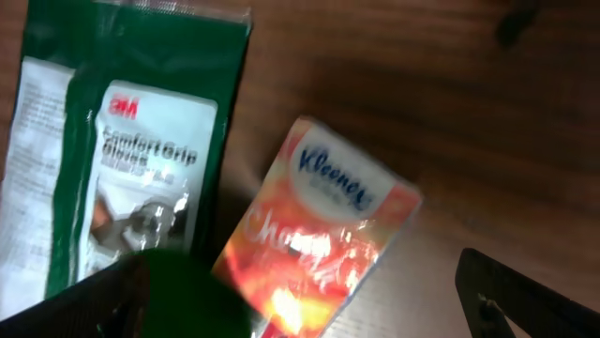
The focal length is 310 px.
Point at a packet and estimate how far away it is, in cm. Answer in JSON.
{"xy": [332, 207], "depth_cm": 10.7}
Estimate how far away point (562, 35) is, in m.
0.110
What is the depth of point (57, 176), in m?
0.162
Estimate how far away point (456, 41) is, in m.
0.119
